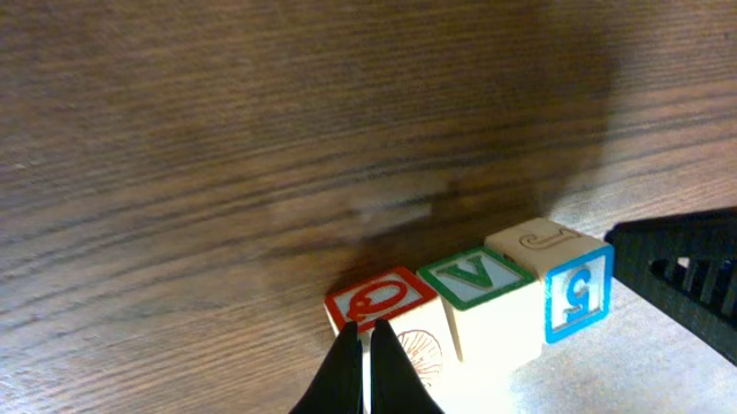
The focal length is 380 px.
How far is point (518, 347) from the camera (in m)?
0.121
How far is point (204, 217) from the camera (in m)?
0.105
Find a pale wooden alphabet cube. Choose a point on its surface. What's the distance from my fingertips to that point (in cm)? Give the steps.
Where the fingertips would meet: pixel (365, 339), depth ≈ 9.5 cm
Pale wooden alphabet cube: pixel (569, 258), depth ≈ 12.1 cm
Ahead = object depth - fingertip depth = 12.1 - 9.5 = 2.6 cm
Right of the fingertips ≈ 6.6 cm
Down from the fingertips ≈ -1.7 cm
Straight-line distance = sqrt(ahead^2 + right^2 + down^2) = sqrt(2.6^2 + 6.6^2 + (-1.7)^2) = 7.3 cm
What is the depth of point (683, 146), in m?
0.170
